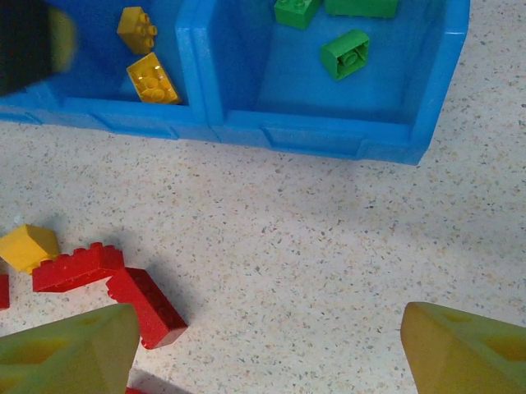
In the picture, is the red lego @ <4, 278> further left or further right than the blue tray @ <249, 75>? Left
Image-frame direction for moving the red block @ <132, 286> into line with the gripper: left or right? Right
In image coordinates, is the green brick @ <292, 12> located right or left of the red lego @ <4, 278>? Right
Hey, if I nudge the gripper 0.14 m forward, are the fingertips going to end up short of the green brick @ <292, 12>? Yep
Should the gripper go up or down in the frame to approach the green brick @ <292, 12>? Up
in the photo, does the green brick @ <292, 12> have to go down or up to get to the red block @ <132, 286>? Down
